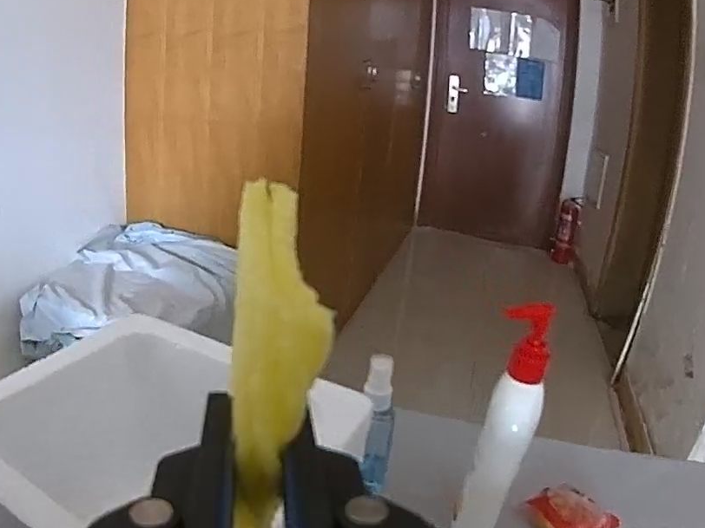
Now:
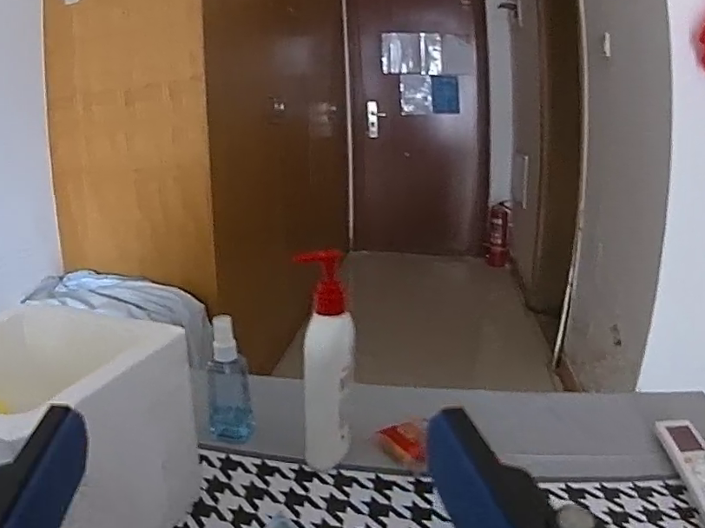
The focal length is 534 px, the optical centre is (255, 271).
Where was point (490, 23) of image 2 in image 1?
[583, 13]
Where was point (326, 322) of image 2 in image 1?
[524, 392]
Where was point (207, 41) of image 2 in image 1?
out of view
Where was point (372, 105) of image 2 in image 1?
[455, 79]
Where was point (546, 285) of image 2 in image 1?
[611, 293]
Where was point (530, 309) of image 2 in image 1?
[592, 315]
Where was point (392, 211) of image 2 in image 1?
[460, 191]
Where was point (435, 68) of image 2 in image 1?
[522, 51]
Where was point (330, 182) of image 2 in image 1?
[405, 153]
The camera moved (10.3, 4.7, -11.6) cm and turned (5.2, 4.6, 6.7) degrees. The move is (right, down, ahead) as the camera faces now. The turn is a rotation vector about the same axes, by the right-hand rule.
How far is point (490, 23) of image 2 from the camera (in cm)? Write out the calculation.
In image 1: (583, 13)
Lens distortion: too large to triangulate
Estimated depth ≈ 322.4 cm
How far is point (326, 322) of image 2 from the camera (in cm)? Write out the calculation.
In image 1: (524, 392)
Lens distortion: too large to triangulate
Estimated depth ≈ 43.8 cm
